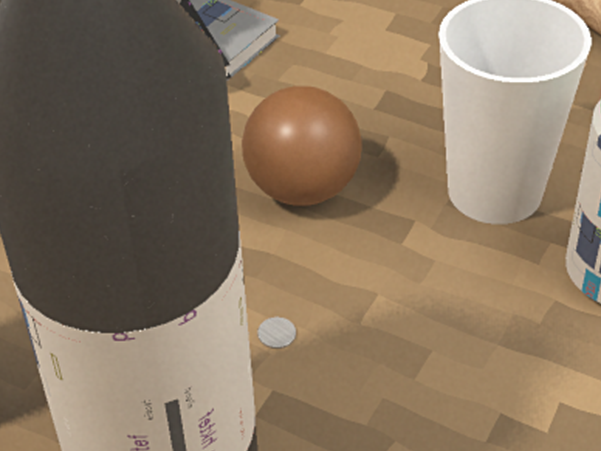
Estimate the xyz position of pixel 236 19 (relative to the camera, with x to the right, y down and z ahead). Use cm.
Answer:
(-4.2, -13.7, 77.9)

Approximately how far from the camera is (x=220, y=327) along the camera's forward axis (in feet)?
1.45

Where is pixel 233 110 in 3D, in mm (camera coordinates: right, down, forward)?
(-42, -72, 736)

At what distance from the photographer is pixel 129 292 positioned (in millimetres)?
401

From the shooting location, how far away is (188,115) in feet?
1.21

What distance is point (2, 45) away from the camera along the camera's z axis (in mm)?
358

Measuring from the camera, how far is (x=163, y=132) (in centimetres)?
36.4

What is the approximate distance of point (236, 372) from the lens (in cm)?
47.3

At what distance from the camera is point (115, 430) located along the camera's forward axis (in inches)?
18.07

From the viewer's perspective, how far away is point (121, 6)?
350 mm

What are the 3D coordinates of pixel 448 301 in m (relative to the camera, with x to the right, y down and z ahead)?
(0.076, 0.039, 0.626)

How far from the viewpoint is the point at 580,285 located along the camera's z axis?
2.036 feet
